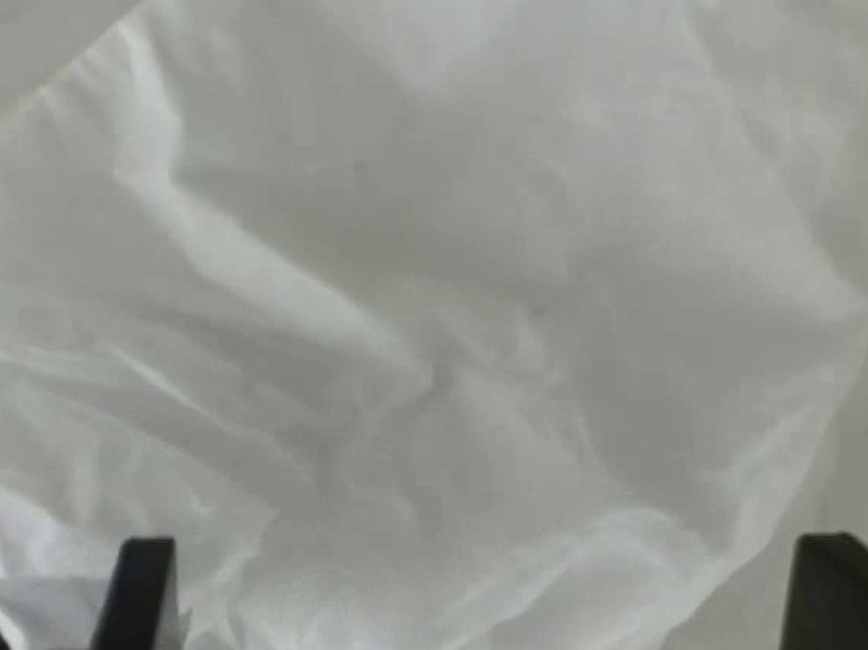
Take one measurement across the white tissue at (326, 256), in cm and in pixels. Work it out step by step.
Actual span ~ 13.4 cm
Opposite edges: (31, 98), (787, 502)
Span in the image = sqrt((787 - 31)**2 + (502 - 98)**2) = 857 px
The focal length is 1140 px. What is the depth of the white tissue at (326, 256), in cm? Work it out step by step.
Distance = focal length * actual span / span in the image = 1140 * 13.4 / 857 = 17.8 cm
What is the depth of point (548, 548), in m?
0.178
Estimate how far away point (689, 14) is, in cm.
17.1
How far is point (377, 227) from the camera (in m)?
0.176
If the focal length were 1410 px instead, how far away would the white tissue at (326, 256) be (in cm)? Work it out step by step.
Distance = focal length * actual span / span in the image = 1410 * 13.4 / 857 = 22.0 cm
